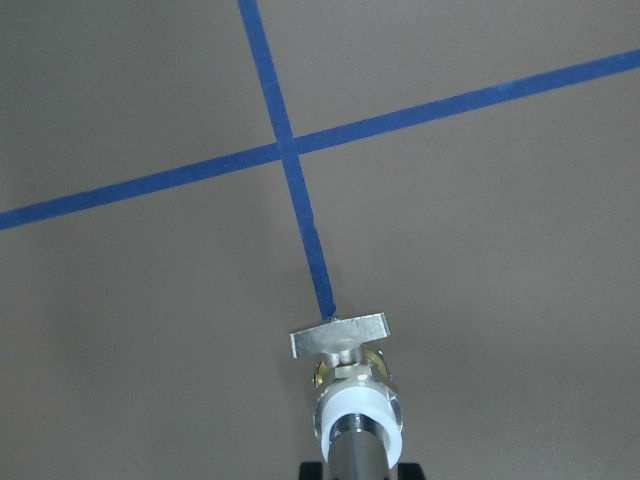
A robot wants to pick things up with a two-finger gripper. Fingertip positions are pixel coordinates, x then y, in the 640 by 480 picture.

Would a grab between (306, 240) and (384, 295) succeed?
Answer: No

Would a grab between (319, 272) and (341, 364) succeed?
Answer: Yes

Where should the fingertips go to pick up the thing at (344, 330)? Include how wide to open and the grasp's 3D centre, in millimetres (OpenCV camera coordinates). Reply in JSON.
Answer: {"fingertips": [[330, 286], [344, 348]], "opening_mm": 36, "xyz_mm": [10, 44, 254]}

